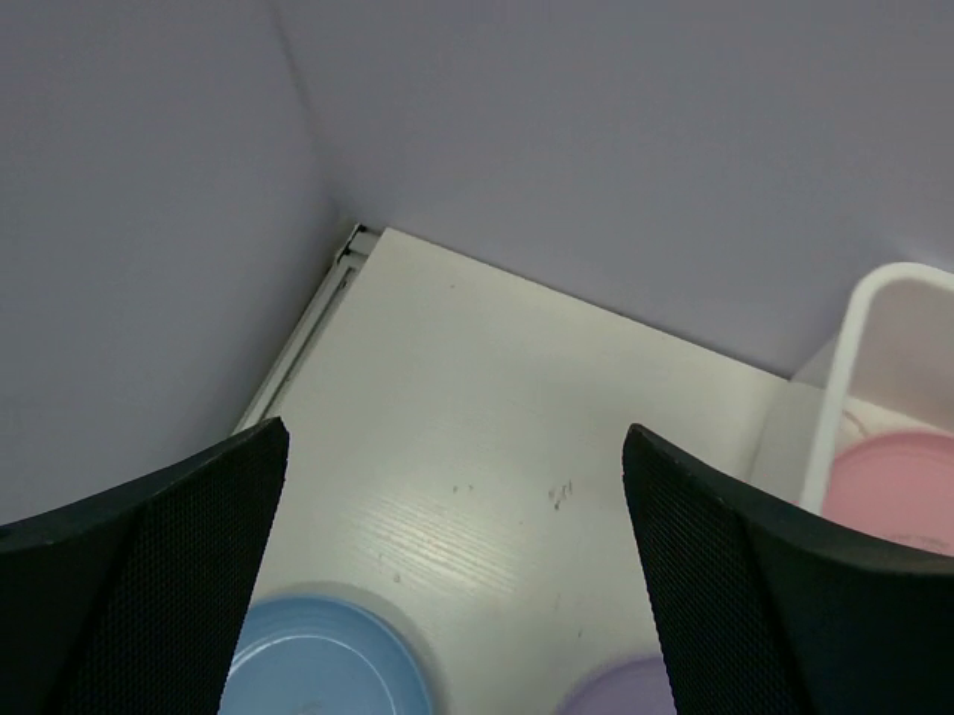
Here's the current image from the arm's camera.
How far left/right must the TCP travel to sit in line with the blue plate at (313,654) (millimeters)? 112 mm to the left
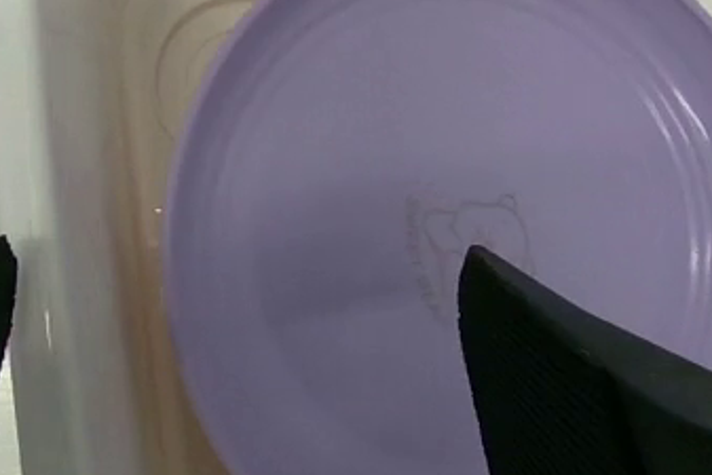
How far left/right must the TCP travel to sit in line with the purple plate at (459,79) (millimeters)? 64 mm to the right
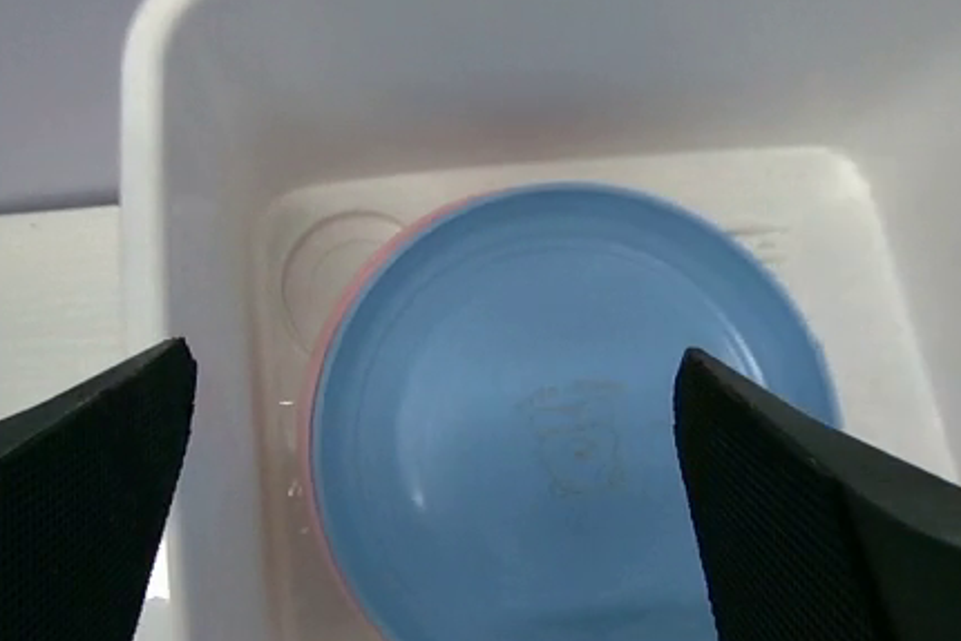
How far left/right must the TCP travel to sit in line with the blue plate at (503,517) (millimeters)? 21 mm to the right
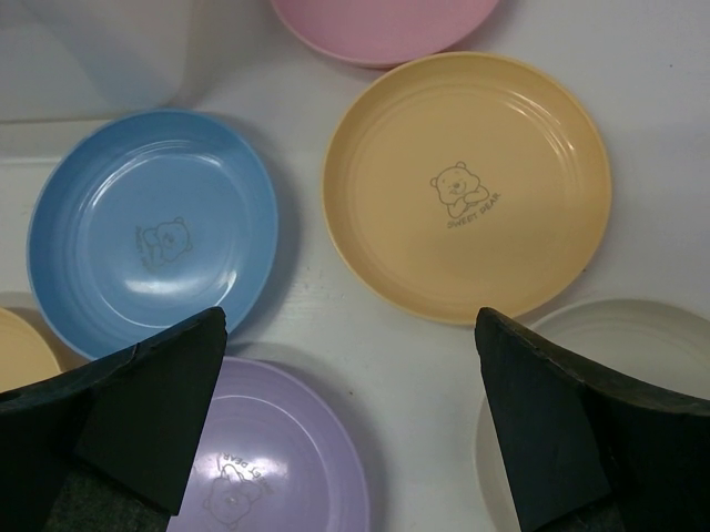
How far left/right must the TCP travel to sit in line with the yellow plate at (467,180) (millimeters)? 81 mm to the right
